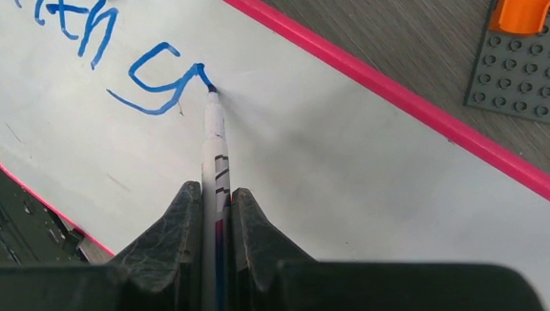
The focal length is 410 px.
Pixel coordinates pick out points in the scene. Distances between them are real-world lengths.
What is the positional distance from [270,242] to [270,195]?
0.386 ft

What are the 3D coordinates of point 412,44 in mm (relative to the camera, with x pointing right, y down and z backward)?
(119, -98, -378)

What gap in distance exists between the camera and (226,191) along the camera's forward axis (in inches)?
5.53

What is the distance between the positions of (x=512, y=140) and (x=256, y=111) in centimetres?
28.6

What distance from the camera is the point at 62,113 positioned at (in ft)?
0.839

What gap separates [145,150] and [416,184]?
0.149m

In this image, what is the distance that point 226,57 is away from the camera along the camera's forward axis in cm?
16.7

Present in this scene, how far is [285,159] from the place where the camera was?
0.621 feet

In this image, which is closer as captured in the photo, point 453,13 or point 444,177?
point 444,177

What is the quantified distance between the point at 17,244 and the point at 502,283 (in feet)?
1.541

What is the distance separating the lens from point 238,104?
0.595ft

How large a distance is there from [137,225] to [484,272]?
299 mm

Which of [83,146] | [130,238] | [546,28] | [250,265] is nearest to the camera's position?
[250,265]

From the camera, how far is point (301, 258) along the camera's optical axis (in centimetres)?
8.6

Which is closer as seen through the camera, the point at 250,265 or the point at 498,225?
the point at 250,265

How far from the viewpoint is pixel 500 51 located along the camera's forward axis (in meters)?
0.367

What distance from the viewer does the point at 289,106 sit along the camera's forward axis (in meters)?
0.169

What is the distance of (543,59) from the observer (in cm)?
36.4

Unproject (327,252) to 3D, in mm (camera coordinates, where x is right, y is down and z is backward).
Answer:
(26, 50, -218)

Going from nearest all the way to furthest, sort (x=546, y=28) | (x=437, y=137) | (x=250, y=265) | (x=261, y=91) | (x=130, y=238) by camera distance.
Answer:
(x=250, y=265)
(x=437, y=137)
(x=261, y=91)
(x=130, y=238)
(x=546, y=28)

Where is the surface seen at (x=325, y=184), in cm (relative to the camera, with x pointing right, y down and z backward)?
(2.2, 1.3, -18.8)

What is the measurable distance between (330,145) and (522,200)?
6.8cm

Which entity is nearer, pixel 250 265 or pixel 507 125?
pixel 250 265
